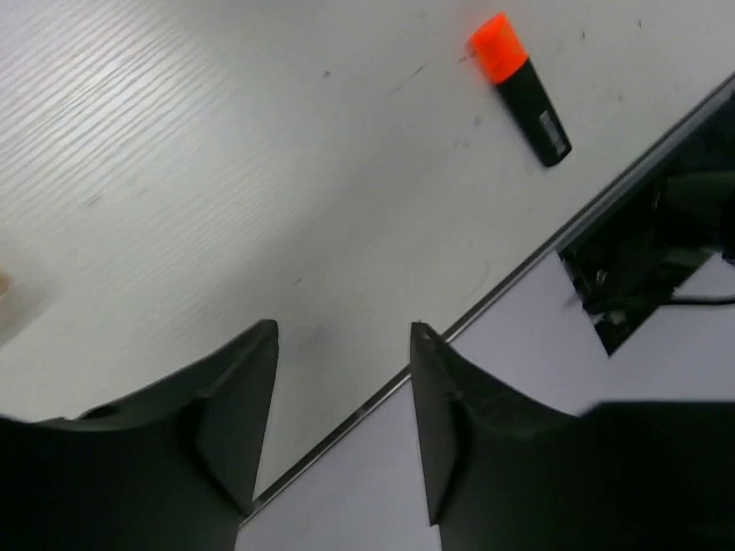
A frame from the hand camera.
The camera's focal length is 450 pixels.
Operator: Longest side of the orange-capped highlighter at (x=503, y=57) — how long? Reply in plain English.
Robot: The span of the orange-capped highlighter at (x=503, y=57) along its longest direction is 0.104 m.
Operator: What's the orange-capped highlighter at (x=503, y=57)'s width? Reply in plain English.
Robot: The orange-capped highlighter at (x=503, y=57) measures 0.026 m across.
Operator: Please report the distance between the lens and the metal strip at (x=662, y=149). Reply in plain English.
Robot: The range from the camera to the metal strip at (x=662, y=149) is 0.353 m.
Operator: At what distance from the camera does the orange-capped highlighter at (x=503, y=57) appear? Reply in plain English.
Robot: The distance from the camera to the orange-capped highlighter at (x=503, y=57) is 0.278 m.
